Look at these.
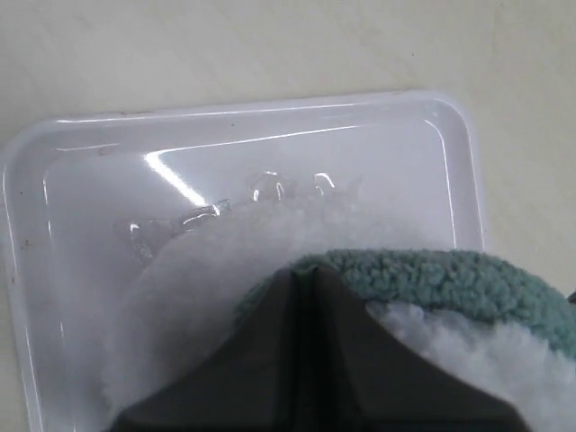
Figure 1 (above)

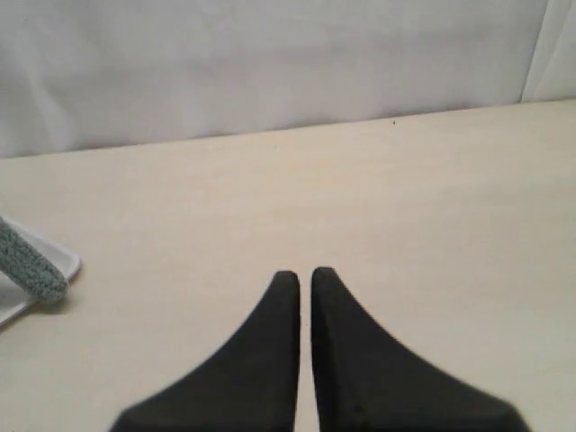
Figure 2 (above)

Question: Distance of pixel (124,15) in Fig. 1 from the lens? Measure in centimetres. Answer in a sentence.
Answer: In camera coordinates, pixel (124,15) in Fig. 1 has a depth of 23.2cm.

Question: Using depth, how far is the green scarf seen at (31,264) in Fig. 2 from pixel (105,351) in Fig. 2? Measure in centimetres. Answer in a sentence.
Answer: The segment joining the green scarf seen at (31,264) in Fig. 2 and pixel (105,351) in Fig. 2 has a length of 10.7cm.

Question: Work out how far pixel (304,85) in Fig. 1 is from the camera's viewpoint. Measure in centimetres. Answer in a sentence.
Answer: Pixel (304,85) in Fig. 1 appears at a camera distance of 25.7cm.

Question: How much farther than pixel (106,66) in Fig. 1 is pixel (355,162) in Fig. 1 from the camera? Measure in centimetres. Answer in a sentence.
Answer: Compared with pixel (106,66) in Fig. 1, pixel (355,162) in Fig. 1 is farther from the lens by 3.5cm.

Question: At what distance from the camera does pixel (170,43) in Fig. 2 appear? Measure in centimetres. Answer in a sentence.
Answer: Along the camera's viewing axis, pixel (170,43) in Fig. 2 is 64.7cm out.

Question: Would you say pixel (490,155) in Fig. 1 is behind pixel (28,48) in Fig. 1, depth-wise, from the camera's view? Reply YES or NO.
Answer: YES

